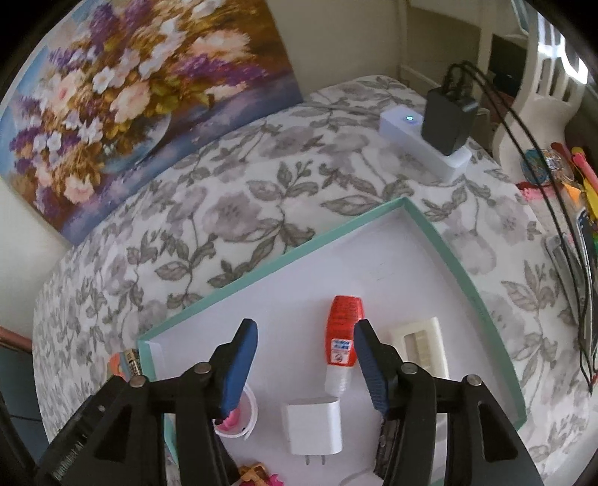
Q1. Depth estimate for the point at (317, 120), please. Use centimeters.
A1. 28.3

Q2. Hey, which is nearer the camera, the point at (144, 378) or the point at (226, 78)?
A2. point at (144, 378)

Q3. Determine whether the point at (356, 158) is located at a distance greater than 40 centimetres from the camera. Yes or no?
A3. no

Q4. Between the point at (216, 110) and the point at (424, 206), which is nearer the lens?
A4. point at (424, 206)

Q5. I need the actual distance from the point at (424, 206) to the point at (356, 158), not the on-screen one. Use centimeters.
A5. 9.5

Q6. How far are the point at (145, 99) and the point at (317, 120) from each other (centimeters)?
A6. 26.8

